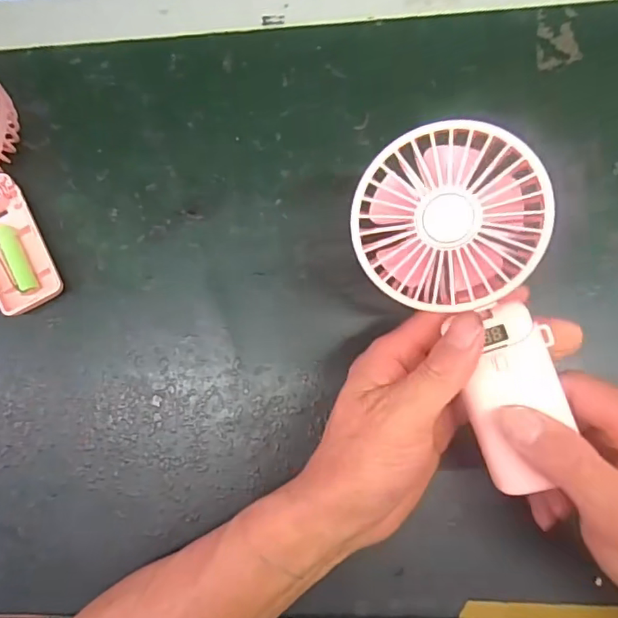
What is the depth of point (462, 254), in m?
0.235
